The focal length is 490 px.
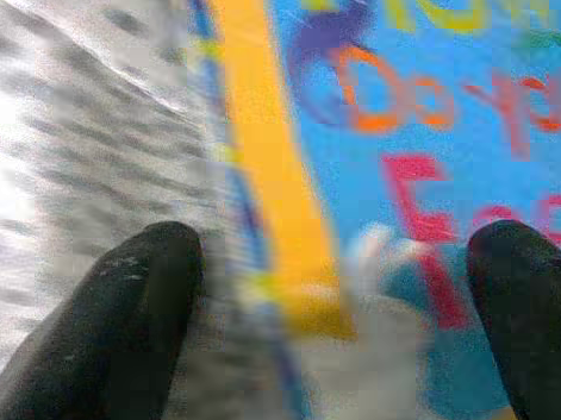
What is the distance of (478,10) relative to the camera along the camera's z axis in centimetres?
13.5

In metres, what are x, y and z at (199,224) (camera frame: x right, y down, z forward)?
(-0.016, 0.003, 0.099)

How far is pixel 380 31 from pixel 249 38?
3.4 centimetres

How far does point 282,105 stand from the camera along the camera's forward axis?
0.11 meters

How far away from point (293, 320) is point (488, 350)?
4.3 cm

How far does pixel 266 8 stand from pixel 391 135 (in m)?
0.04

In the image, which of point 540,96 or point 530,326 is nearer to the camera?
point 530,326

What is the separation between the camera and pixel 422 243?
105 mm

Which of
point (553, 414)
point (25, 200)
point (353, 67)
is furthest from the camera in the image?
point (353, 67)

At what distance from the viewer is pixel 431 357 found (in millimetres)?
97

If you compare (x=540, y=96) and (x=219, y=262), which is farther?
(x=540, y=96)

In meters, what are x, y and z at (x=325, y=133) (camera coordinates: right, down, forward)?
(0.010, -0.017, 0.108)

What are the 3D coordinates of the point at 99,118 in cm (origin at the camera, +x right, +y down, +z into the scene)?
(-3.7, -1.9, 10.3)

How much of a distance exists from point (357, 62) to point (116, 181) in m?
0.06

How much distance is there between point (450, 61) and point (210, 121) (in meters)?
0.07

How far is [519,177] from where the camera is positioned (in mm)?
120

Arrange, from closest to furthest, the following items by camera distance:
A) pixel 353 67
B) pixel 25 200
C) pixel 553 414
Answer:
pixel 553 414 → pixel 25 200 → pixel 353 67

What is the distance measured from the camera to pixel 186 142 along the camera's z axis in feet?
0.34

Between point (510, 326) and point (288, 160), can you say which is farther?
point (288, 160)

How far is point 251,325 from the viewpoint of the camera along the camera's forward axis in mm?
94

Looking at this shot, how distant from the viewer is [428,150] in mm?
114

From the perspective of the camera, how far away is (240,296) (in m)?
0.10

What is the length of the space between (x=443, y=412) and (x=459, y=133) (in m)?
0.07
